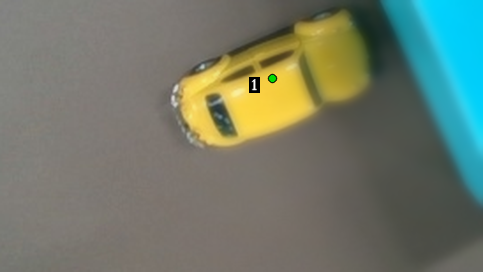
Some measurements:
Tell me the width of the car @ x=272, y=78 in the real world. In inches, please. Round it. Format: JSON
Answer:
{"estimate_in": 2}
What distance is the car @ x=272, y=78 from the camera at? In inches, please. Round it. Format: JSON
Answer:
{"estimate_in": 14}
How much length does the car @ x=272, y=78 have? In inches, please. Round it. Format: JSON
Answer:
{"estimate_in": 4}
